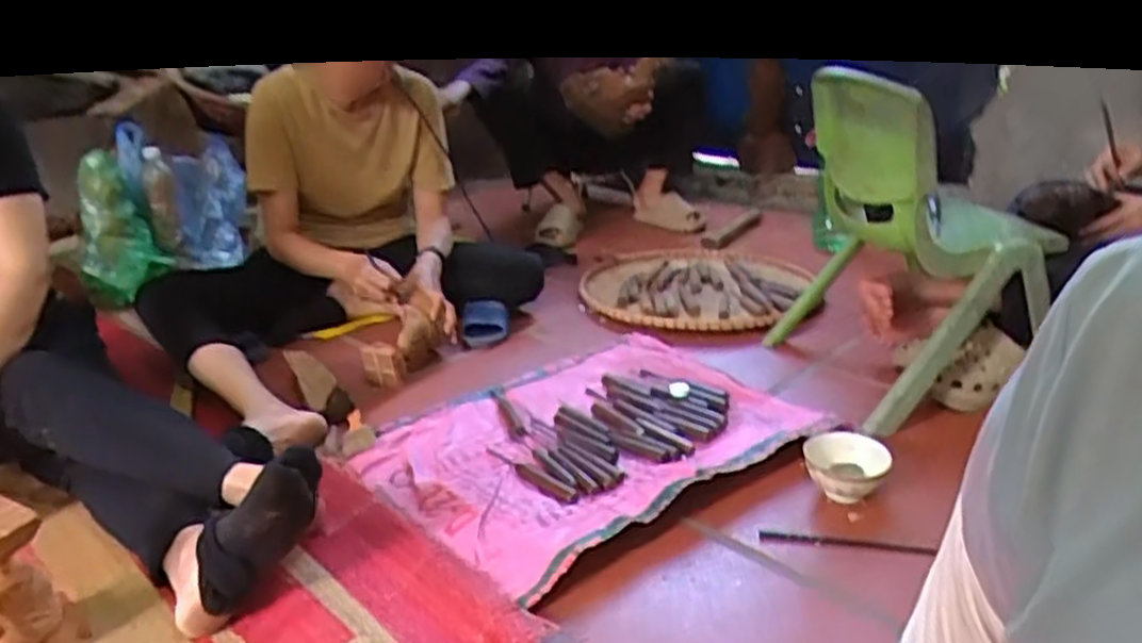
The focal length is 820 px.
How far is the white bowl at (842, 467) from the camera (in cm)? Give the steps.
Edge pixels: (804, 463), (893, 463)
Physical size ≈ 11.6 cm
Size in pixels = 893 - 804 = 89 px
Depth = focal length · physical size / size in pixels = 820 · 11.6 / 89 = 106.9 cm
